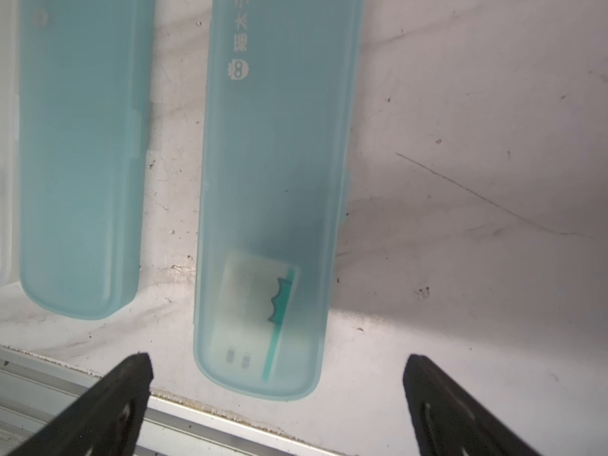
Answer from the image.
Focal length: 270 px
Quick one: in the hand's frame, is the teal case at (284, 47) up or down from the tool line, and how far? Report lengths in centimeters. Move the gripper 10 centimeters up.
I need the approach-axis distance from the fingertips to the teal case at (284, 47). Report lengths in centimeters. Close to 9 centimeters.
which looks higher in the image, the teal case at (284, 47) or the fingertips The teal case at (284, 47) is higher in the image.
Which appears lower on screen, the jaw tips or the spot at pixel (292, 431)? The spot at pixel (292, 431) is lower in the camera image.
